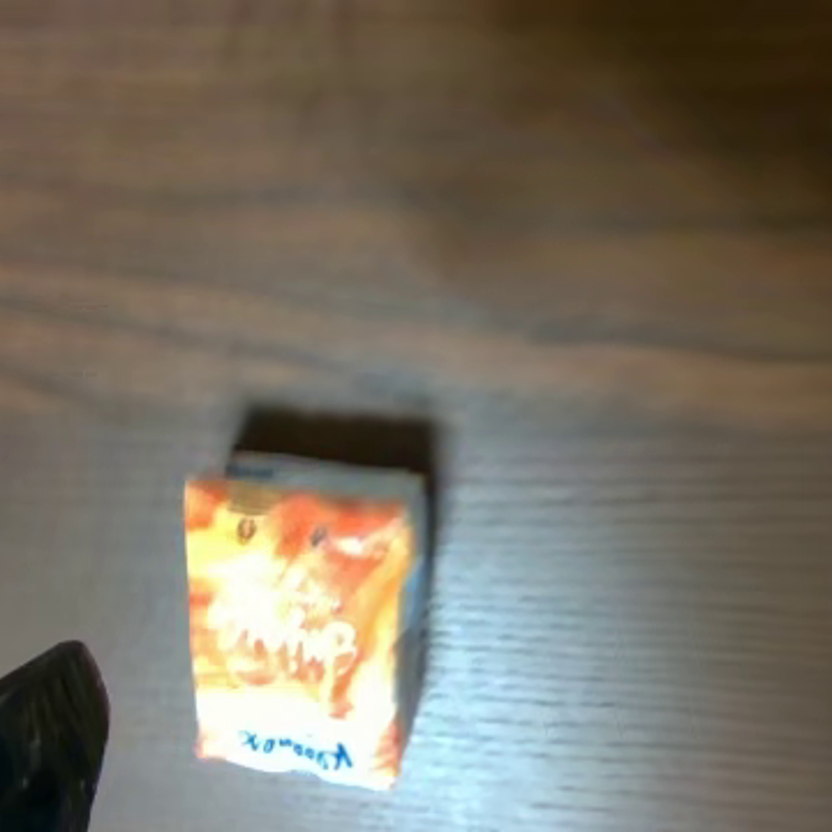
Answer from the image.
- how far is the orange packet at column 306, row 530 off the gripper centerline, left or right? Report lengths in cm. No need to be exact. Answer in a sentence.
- The horizontal offset in the image from the tool tip to the orange packet is 3 cm to the left.
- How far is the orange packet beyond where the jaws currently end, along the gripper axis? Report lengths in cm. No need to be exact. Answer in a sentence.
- Along where the gripper points, the separation between its tips and the orange packet is 7 cm.
